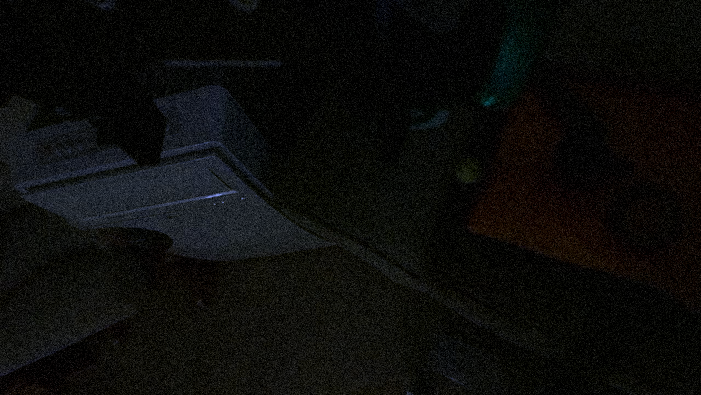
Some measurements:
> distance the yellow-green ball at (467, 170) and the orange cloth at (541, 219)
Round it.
17 cm
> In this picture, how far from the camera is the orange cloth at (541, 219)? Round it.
78 cm
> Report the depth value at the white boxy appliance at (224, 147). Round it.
64 cm
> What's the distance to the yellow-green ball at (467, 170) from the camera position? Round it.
85 cm
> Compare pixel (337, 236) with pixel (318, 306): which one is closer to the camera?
Pixel (337, 236)
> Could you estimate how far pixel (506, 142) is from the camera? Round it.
84 cm
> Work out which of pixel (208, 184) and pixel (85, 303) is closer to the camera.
Pixel (208, 184)
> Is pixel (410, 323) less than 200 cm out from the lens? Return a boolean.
True
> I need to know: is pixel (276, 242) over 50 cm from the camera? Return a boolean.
True
